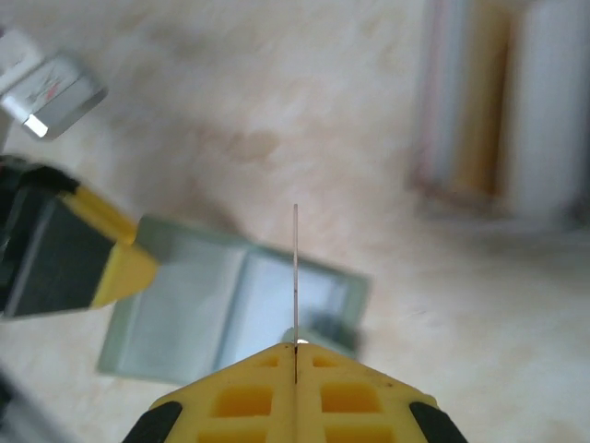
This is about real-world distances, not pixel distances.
Operator: What distance is there between the point at 463,323 and the point at 468,339?
Robot: 0.3 inches
Operator: Measured from the camera, is the point at 194,430 farther than the point at 468,339? True or false?
Robot: False
Operator: What's the distance to the point at 322,107 from the camera position?
Robot: 9.6 inches
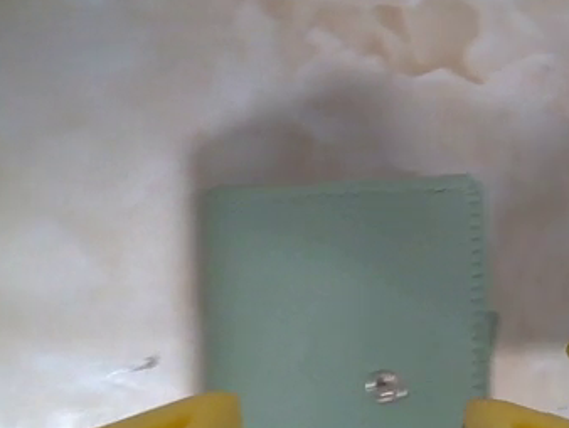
Operator: What distance is there between the point at 157,297 and the point at 426,162?
Robot: 3.6 inches
Operator: What's the distance to the point at 450,245 from the camera position?
Robot: 6.3 inches
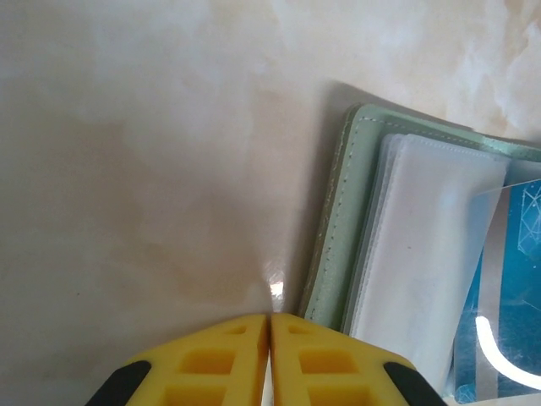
Operator: What distance is there between the point at 175,358 and the point at 62,245?
Robot: 1.2 inches
Operator: What's the distance to the point at 483,101 from the camera position?
Robot: 4.1 inches
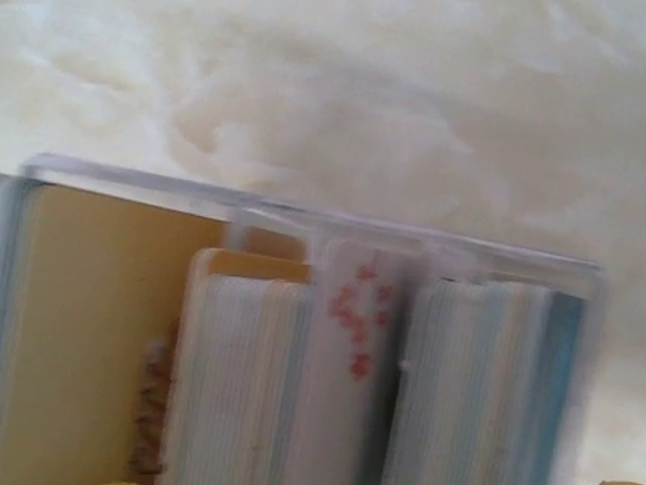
Operator: What distance is there between the point at 120,470 and the point at 640,247?
Robot: 5.2 inches
Operator: What's the distance to the point at 286,71 from the camera position?
Robot: 6.3 inches
